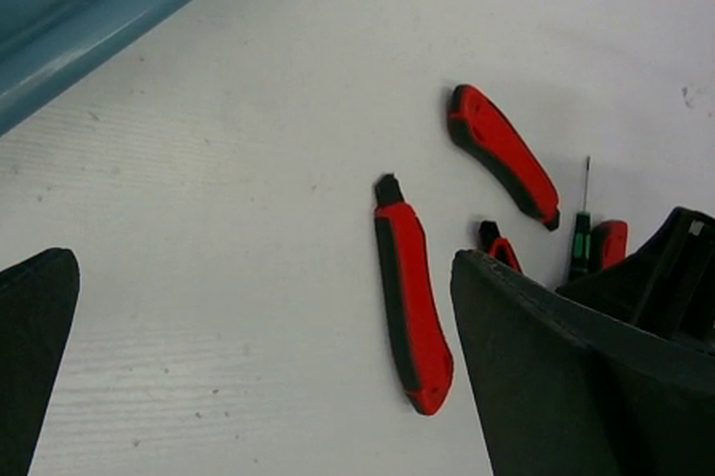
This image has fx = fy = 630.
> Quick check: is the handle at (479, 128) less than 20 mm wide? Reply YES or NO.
NO
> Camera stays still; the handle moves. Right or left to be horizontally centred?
left
